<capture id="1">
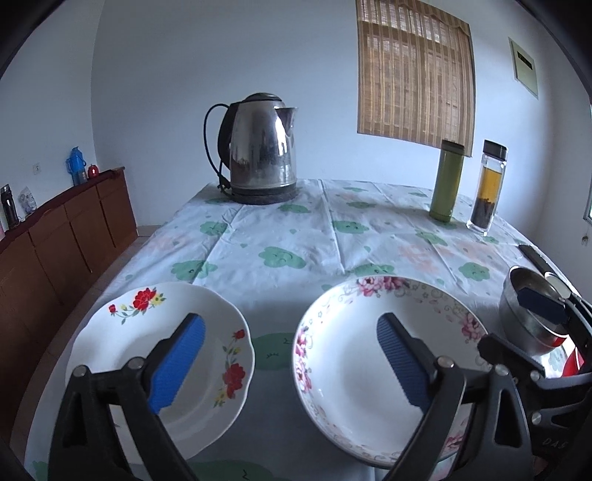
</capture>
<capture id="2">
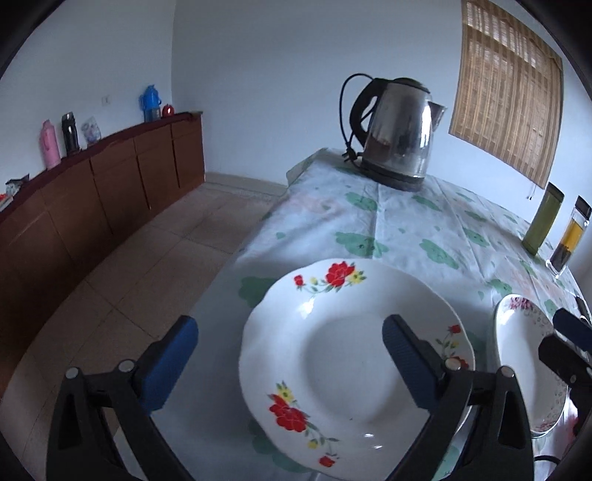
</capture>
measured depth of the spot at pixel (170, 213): 68.7 in
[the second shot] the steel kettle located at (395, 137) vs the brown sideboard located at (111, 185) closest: the steel kettle
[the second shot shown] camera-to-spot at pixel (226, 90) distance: 62.2 in
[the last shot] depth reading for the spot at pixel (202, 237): 60.4 in
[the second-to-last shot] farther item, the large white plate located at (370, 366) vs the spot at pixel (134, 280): the spot at pixel (134, 280)
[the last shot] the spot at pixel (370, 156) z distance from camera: 17.5 in
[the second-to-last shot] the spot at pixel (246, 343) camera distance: 6.2 in
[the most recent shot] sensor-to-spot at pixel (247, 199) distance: 78.2 in
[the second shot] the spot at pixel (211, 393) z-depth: 5.0 in
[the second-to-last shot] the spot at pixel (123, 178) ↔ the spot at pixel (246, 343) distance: 93.9 in
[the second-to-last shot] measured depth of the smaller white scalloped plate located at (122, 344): 6.4 in
